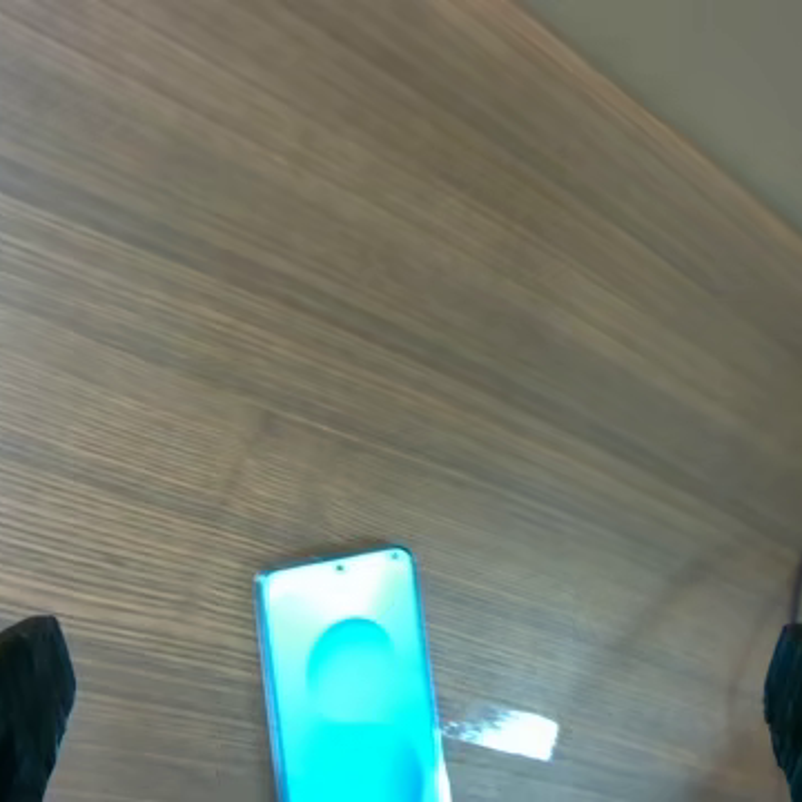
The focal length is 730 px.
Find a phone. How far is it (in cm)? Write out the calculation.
Position in the image: (348, 680)
Opposite edges: (265, 696), (431, 672)
Size in the image = √((431 − 265)² + (696 − 672)²) = 168 px
Physical size ≈ 7.0 cm
Distance = focal length × physical size ÷ size in the image = 730 × 7.0 ÷ 168 = 30.4 cm
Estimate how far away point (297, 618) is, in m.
0.29
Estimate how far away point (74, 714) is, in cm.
24.8
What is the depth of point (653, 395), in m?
0.42
